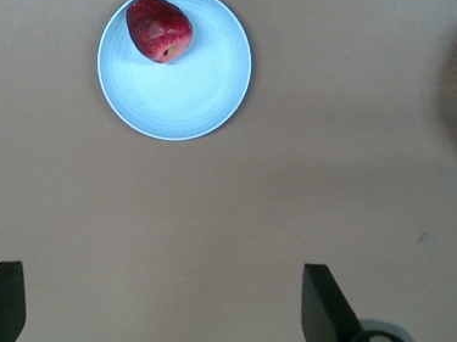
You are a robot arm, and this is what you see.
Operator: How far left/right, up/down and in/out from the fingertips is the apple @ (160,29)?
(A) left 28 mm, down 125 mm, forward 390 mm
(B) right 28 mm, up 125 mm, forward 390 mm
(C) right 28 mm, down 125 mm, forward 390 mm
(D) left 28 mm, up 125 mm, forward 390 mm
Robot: (D)
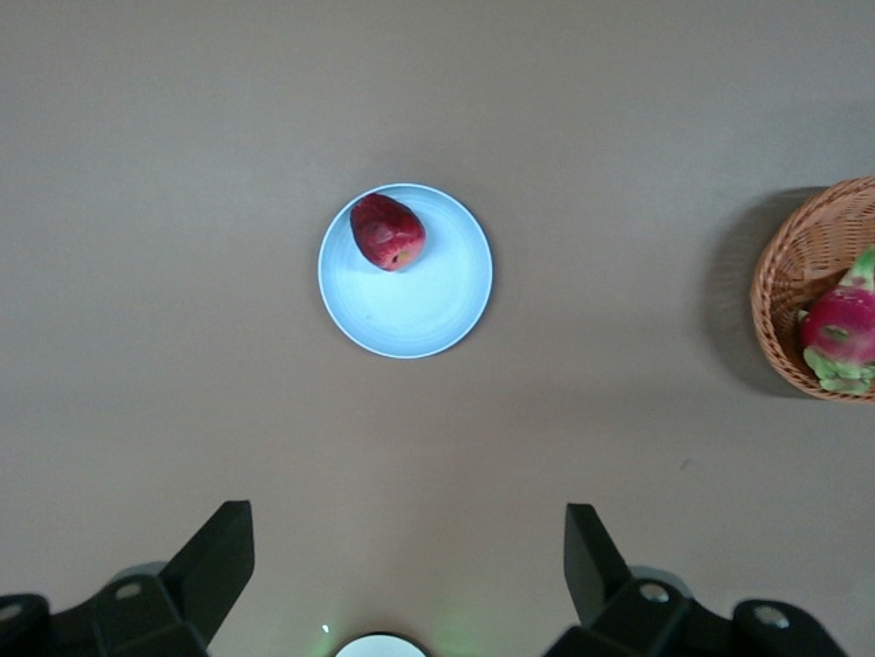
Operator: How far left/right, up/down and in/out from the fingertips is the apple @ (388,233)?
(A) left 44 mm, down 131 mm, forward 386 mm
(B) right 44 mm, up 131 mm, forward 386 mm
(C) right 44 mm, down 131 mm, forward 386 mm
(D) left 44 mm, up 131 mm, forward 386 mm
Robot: (D)
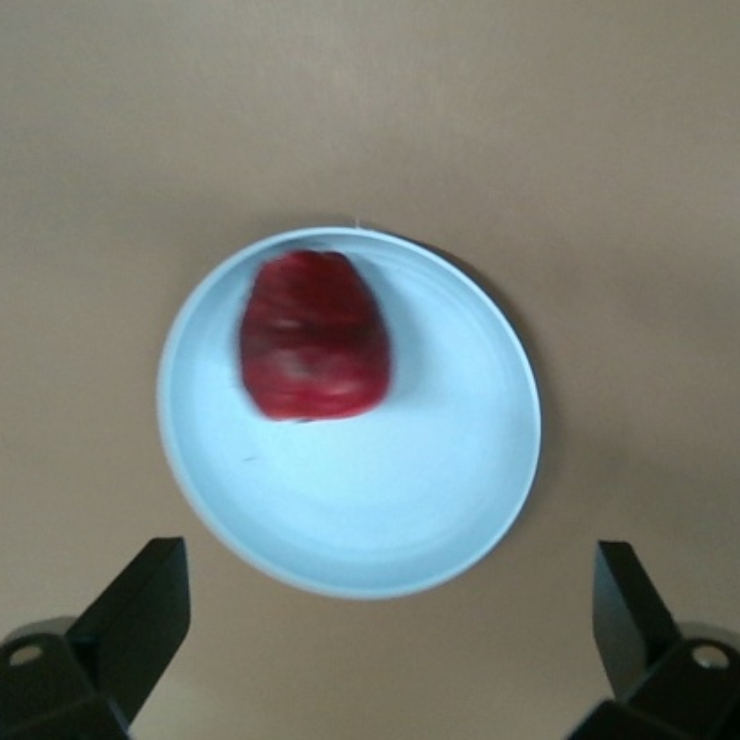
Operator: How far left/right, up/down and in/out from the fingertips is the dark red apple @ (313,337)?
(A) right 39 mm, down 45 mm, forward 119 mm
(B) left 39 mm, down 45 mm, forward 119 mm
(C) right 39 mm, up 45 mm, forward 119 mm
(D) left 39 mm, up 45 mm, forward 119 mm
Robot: (D)
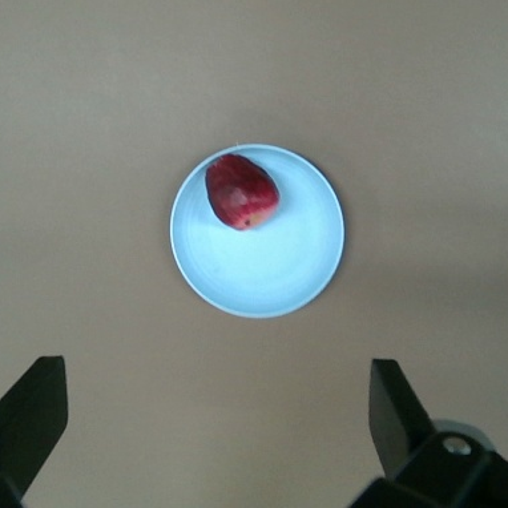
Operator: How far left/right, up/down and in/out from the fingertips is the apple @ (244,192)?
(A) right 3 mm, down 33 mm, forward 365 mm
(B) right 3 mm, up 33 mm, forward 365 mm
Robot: (B)
